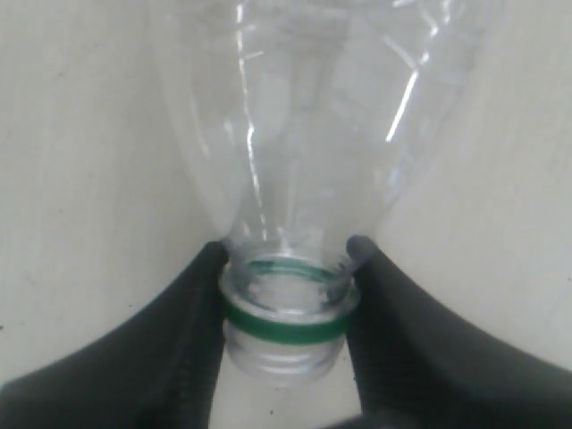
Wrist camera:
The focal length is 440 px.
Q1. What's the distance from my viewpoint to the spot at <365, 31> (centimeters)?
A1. approximately 12.0 centimeters

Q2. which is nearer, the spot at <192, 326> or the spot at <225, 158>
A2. the spot at <192, 326>

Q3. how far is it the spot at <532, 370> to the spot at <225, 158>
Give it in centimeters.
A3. approximately 8.7 centimeters

